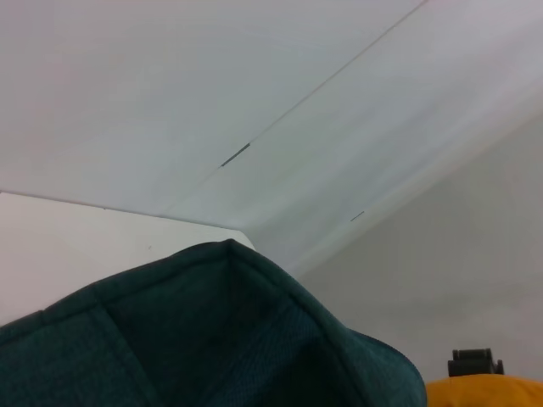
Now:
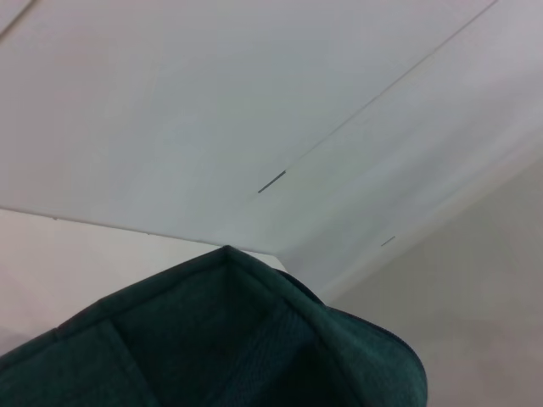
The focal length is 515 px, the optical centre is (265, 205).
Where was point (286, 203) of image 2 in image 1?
[250, 178]
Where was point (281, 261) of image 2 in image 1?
[248, 237]
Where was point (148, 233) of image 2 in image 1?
[104, 207]
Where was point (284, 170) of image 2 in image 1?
[247, 144]
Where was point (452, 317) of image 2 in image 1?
[417, 292]
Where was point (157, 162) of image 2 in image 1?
[109, 132]
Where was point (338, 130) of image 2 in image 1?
[303, 102]
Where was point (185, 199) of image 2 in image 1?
[142, 172]
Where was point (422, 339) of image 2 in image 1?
[387, 313]
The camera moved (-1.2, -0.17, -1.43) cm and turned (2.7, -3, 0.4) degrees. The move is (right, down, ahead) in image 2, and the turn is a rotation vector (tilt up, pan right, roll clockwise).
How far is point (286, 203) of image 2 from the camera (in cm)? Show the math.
Match in image 1: (250, 178)
Lens distortion: small
Corrected for the turn = (250, 178) rotated by (-2.7, 3, -0.4) degrees = (277, 202)
Shift in x = 277 - 286 = -9 px, too small to triangulate
Depth ≈ 70.6 cm
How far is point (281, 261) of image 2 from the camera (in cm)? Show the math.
Match in image 1: (248, 237)
Lens distortion: small
Corrected for the turn = (248, 237) rotated by (-2.7, 3, -0.4) degrees = (275, 261)
Shift in x = 275 - 281 = -6 px, too small to triangulate
Depth ≈ 93.6 cm
